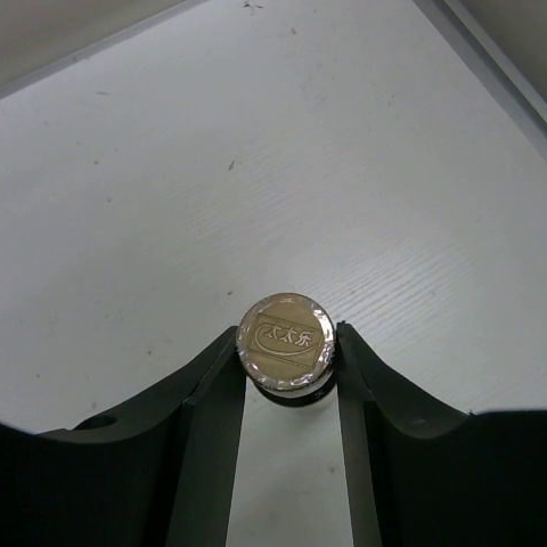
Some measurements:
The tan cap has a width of 2.7 cm.
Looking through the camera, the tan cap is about 12.3 cm away.
